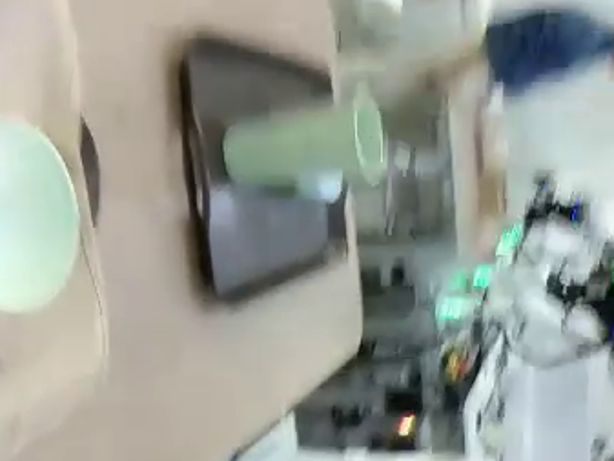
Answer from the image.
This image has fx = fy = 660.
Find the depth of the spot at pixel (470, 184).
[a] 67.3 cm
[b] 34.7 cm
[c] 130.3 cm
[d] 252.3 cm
[d] 252.3 cm
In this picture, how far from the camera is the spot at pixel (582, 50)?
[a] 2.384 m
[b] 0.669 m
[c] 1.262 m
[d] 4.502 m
[a] 2.384 m
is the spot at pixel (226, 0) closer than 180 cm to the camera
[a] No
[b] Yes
[b] Yes
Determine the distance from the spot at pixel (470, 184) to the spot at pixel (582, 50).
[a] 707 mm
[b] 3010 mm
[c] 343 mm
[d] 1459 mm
[a] 707 mm
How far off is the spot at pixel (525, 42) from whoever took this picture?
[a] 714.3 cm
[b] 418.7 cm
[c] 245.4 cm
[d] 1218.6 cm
[c] 245.4 cm
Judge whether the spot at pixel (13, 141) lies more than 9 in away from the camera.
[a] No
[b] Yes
[b] Yes
